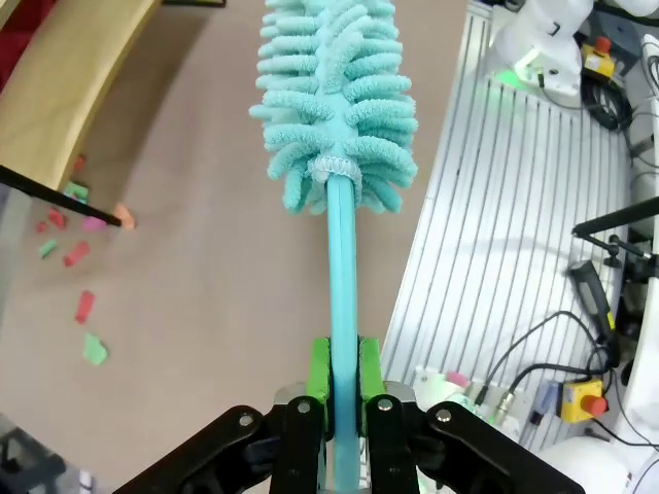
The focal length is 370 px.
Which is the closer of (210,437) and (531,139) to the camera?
(210,437)

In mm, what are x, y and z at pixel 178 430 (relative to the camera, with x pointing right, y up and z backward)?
(-214, -243, -443)

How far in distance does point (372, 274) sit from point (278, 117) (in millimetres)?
356

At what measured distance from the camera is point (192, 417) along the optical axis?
447 millimetres

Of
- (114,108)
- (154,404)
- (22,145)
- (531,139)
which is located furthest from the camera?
(531,139)

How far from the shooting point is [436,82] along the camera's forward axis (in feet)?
1.690

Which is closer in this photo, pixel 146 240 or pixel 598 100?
pixel 146 240

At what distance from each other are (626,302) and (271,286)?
0.716 m

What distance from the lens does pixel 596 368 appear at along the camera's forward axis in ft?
1.967

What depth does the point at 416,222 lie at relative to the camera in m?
0.488

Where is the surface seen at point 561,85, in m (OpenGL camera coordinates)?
(0.499, 0.368, -0.655)

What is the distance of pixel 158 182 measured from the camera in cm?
48.0

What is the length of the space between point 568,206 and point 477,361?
36.8 cm

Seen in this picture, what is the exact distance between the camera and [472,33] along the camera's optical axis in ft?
2.269

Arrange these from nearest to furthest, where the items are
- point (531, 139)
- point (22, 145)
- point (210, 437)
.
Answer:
point (210, 437)
point (22, 145)
point (531, 139)

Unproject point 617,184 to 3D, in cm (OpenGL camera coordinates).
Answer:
(64.3, 15.6, -66.7)

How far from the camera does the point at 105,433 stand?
1.427ft

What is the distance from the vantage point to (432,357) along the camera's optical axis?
606 mm

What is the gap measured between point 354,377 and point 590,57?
92.1 centimetres

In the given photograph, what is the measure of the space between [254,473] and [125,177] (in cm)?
50.7

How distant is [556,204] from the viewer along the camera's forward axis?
652mm

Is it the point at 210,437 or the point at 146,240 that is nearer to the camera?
the point at 210,437

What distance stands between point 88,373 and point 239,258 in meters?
0.293
